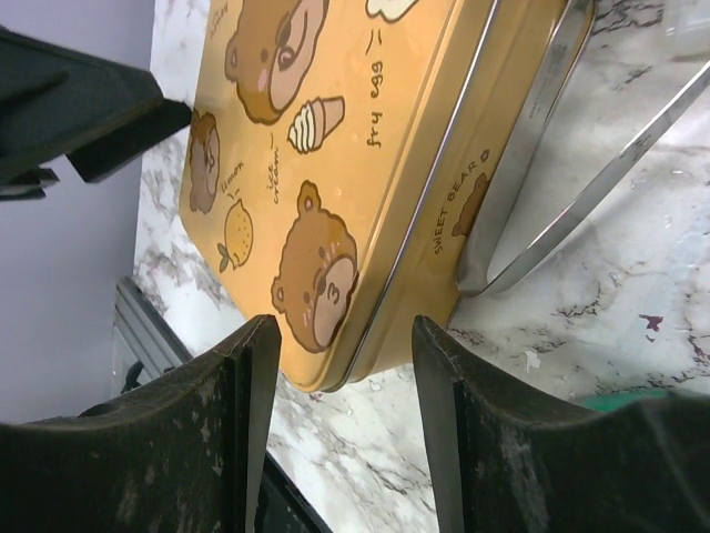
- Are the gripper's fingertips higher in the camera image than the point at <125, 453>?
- Yes.
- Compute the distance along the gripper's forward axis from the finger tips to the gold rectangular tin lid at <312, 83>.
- 8.2 cm.
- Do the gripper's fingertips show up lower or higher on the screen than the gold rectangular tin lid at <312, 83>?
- Lower.
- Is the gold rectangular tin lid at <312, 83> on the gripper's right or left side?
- Left.
